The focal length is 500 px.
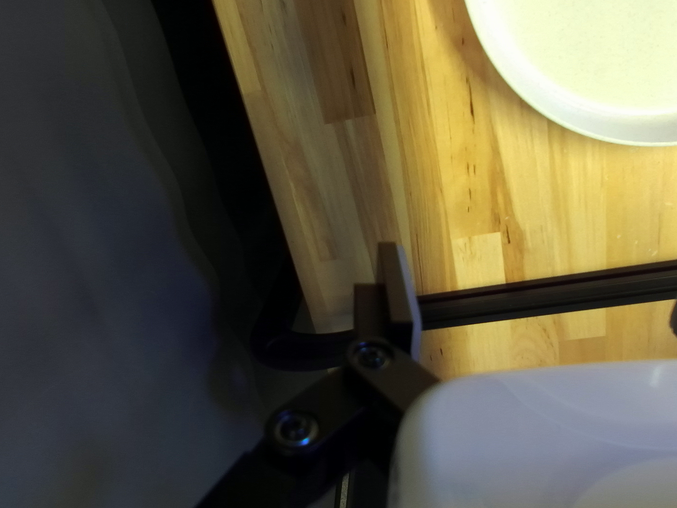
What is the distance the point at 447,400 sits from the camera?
0.248 ft

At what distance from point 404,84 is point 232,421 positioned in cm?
33.3

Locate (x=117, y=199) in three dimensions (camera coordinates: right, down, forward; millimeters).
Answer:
(-159, -39, 362)

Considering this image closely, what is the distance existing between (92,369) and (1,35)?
204mm

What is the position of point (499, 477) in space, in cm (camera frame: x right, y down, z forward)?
(2.1, 2.9, 6.5)

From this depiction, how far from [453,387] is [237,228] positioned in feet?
1.47

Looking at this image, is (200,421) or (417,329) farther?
(200,421)

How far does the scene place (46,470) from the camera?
0.28 meters

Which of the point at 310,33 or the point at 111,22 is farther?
the point at 111,22

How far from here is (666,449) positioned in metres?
0.07

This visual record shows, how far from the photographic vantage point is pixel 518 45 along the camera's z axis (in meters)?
0.30

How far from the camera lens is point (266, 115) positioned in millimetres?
338

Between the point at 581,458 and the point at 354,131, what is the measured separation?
0.29 meters

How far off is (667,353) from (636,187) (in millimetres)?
145

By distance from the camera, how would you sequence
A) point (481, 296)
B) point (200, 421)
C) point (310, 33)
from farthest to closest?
point (200, 421)
point (481, 296)
point (310, 33)

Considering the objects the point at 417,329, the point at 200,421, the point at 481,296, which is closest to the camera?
the point at 417,329

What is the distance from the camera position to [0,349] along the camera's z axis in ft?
0.87

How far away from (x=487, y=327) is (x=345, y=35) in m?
0.24

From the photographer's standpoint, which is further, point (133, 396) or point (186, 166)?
point (186, 166)

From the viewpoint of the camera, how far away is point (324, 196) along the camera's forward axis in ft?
1.18

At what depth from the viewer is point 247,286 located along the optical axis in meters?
0.52

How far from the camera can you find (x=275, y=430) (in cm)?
9.3

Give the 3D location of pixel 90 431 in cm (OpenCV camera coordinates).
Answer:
(-15.5, 11.1, 31.3)
